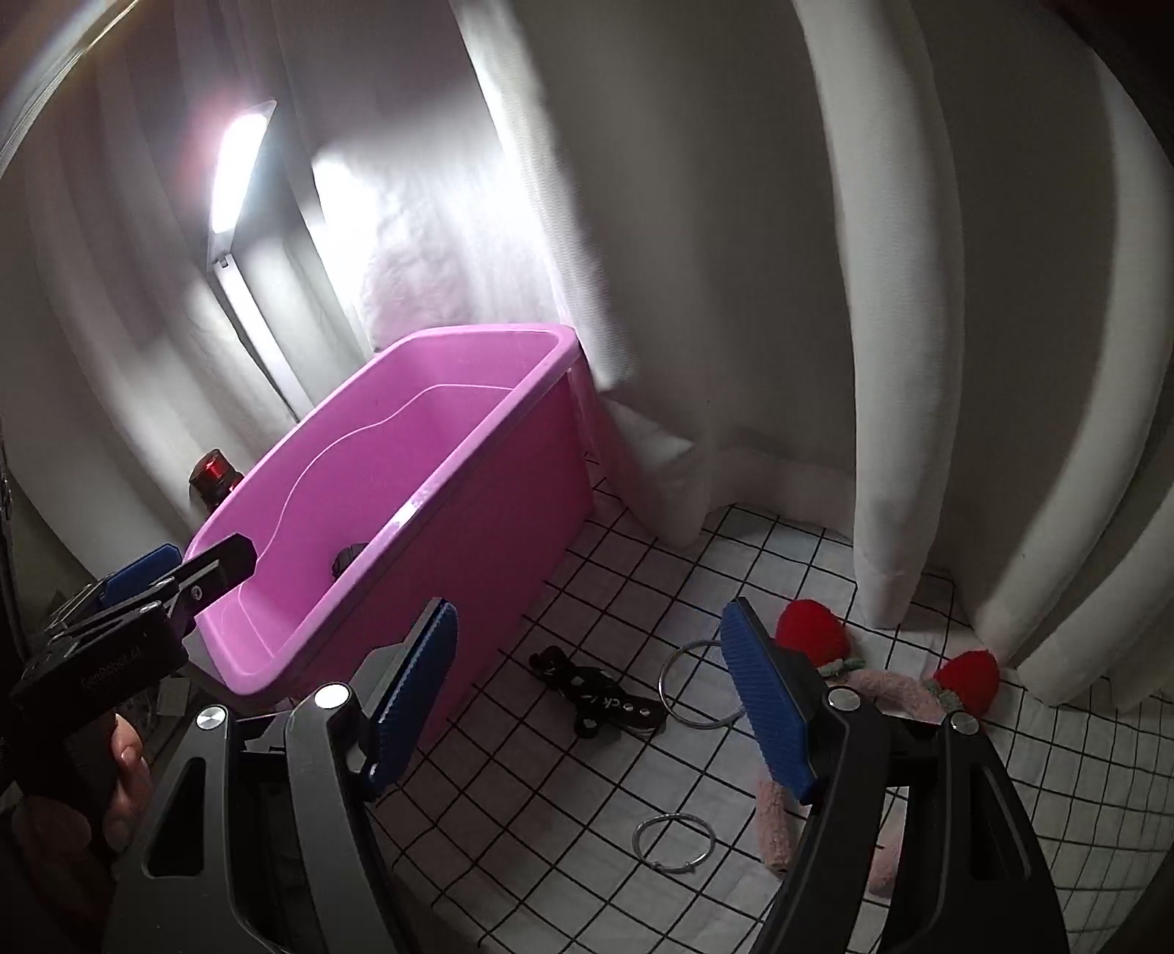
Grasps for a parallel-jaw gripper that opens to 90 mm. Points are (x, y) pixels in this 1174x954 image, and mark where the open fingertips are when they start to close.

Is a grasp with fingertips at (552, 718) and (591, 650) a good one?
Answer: Yes

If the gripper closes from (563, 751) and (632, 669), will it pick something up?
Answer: Yes

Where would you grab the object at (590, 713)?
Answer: [[563, 715], [605, 659]]

